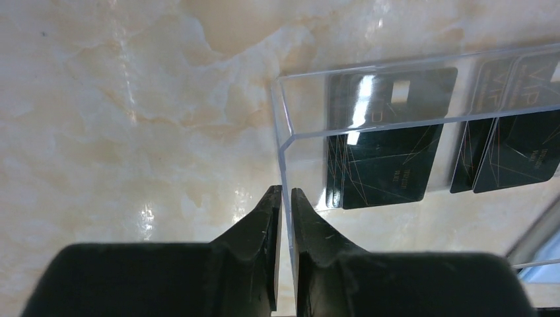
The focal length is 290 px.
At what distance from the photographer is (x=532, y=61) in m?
0.148

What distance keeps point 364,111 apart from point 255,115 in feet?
0.192

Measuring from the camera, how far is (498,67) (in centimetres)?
14.9

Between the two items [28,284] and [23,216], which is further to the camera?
[28,284]

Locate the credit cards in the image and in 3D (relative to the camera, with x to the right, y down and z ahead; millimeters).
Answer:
(386,165), at (61, 4, 172)

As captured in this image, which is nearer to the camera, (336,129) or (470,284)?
(470,284)

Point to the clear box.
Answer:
(283, 119)

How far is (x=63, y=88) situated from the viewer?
0.132 m

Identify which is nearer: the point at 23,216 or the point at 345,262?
the point at 345,262

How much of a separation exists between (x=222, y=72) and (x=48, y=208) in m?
0.136

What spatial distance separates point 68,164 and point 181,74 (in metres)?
0.084

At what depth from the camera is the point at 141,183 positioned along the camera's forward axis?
0.165m

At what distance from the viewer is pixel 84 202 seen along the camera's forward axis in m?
0.169

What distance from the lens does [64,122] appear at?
0.461 feet

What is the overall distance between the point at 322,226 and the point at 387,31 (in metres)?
0.098

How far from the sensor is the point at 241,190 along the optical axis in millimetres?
176

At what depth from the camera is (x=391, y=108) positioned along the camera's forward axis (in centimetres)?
15.5

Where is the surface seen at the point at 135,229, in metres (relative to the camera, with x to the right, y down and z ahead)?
(-0.097, 0.046, 0.184)

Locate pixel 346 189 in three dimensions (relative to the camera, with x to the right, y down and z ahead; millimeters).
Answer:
(39, 20, 179)
